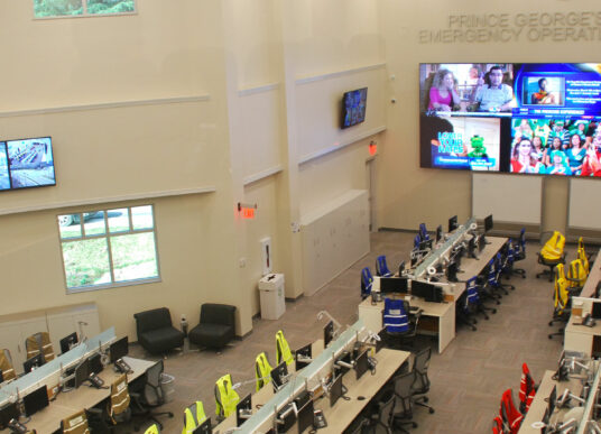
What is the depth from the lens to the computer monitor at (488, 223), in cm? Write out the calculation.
Edges: (488, 215), (489, 232)
True size across the view ≈ 34.9 cm
Apparent size = √((489 - 488)² + (232 - 215)²) = 17 px
Focal length ≈ 770 px
Distance = focal length · true size / apparent size = 770 · 34.9 / 17 = 1580.8 cm
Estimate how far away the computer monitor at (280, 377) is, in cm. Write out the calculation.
Edges: (278, 364), (278, 388)
True size across the view ≈ 30.7 cm
Apparent size = 388 - 364 = 24 px
Distance = focal length · true size / apparent size = 770 · 30.7 / 24 = 985.0 cm
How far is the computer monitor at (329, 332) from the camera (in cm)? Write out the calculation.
Edges: (332, 320), (325, 346)
True size across the view ≈ 36.9 cm
Apparent size = √((332 - 325)² + (346 - 320)²) = 27 px
Distance = focal length · true size / apparent size = 770 · 36.9 / 27 = 1052.3 cm
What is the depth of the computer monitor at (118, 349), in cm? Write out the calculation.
Edges: (127, 336), (111, 362)
True size across the view ≈ 43.8 cm
Apparent size = √((127 - 111)² + (362 - 336)²) = 31 px
Distance = focal length · true size / apparent size = 770 · 43.8 / 31 = 1087.9 cm
